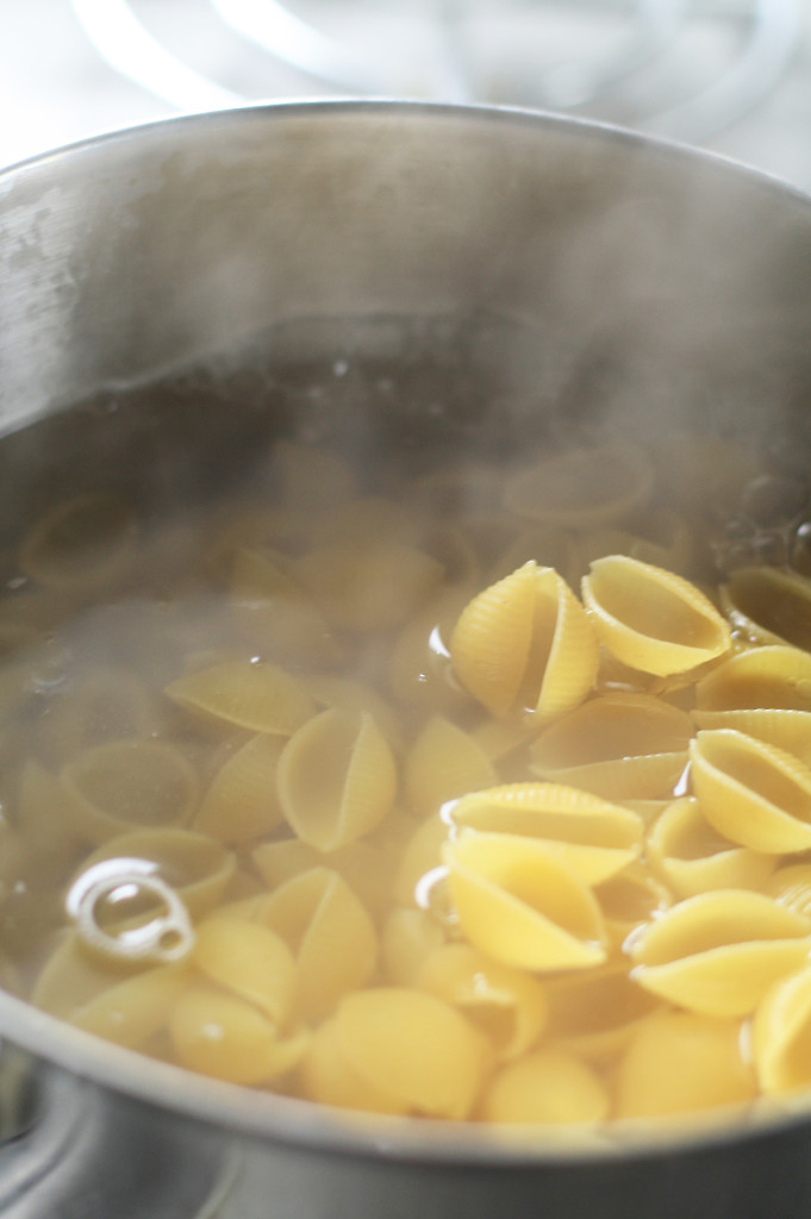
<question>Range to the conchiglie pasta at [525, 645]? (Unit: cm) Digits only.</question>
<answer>30.1</answer>
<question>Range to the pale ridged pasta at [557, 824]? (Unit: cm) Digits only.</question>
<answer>27.4</answer>
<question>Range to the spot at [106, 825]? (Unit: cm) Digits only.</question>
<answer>28.6</answer>
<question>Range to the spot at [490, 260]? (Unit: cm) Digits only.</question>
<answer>34.8</answer>
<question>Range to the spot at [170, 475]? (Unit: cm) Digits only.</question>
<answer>34.9</answer>
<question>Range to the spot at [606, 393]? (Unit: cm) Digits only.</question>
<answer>35.9</answer>
